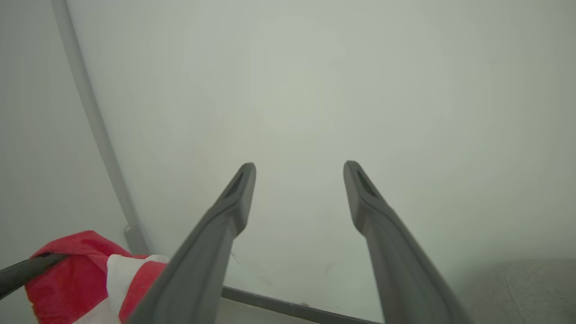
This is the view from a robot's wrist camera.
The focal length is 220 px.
Can you tell how far the surface at <415, 88> is from the camera (cm)? Round it.
33 centimetres
Distance of the surface at <476, 52> from the lens (cm)? Round it.
29 centimetres
Tell me how far it is between the surface at <477, 191> and the surface at <415, 88>. I need it in cm. Round it.
19 centimetres
Can you estimate how far the surface at <528, 17> is from the surface at <476, 52> (cm)? Round it.
7 centimetres
